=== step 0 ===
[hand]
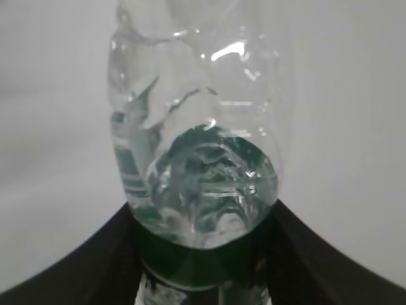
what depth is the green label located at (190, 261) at 86 millimeters
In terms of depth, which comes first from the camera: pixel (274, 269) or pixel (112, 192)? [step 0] Pixel (274, 269)
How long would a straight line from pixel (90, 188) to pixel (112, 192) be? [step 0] 26 millimeters
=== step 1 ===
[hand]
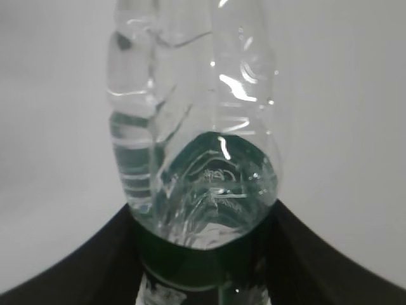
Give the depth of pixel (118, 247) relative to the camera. 84 millimeters
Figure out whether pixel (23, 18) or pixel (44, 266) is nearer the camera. Pixel (23, 18)
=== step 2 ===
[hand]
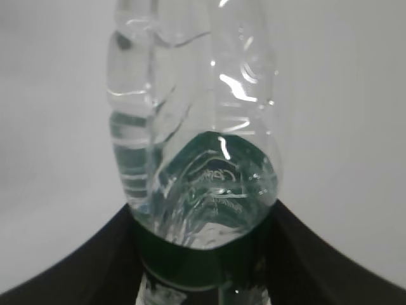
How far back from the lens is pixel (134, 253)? 98 millimeters
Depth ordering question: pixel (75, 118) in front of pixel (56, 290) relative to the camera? No
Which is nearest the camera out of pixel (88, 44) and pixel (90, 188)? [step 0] Pixel (90, 188)
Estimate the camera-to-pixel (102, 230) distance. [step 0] 91 millimeters
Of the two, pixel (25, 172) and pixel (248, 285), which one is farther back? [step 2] Pixel (25, 172)
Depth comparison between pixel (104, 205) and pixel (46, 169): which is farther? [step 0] Pixel (104, 205)
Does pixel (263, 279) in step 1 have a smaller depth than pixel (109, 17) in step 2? Yes
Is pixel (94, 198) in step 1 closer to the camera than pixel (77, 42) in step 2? No
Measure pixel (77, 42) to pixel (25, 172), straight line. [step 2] 132 millimeters
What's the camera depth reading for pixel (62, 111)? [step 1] 294 millimeters
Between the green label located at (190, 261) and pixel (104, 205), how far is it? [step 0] 220 millimeters
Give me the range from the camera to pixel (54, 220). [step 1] 300 millimeters
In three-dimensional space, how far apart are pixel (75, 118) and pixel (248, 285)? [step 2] 262 millimeters
